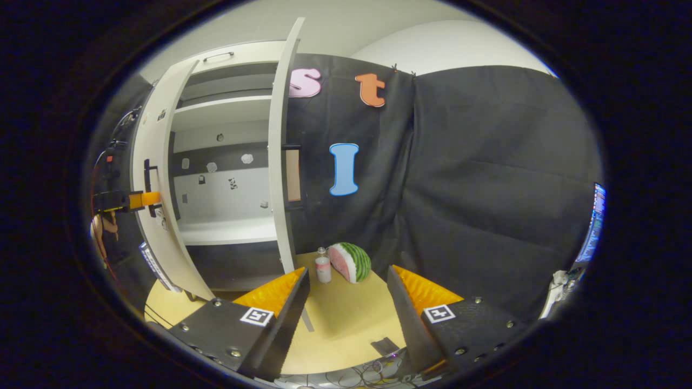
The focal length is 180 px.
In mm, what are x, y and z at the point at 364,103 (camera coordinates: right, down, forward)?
(93, -587, 808)

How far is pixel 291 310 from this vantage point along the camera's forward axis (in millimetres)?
83

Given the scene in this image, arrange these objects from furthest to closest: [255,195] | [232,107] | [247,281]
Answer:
1. [255,195]
2. [247,281]
3. [232,107]

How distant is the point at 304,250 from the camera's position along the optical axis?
0.91 meters

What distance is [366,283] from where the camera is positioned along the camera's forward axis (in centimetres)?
69.1

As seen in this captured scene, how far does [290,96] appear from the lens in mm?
655

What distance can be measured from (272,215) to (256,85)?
24.12 inches

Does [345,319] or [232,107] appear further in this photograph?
[345,319]

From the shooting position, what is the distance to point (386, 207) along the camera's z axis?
3.508 feet

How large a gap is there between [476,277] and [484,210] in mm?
366

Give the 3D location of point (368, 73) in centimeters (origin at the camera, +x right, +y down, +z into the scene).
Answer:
(13.0, -84.2, 77.0)

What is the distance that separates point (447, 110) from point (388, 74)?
1.543ft

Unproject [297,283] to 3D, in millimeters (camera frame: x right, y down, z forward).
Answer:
(-38, 73, 114)

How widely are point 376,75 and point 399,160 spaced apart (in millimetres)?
627

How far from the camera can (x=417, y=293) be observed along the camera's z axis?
94 mm

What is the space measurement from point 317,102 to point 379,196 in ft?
2.23

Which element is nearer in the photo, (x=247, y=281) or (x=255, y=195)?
(x=247, y=281)

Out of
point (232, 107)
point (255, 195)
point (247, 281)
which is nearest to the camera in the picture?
point (232, 107)

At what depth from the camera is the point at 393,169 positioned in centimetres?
99.8

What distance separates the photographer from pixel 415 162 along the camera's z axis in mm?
944

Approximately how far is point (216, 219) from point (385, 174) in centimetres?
88.2

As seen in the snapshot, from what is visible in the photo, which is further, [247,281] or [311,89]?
[311,89]

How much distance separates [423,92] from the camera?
0.81m
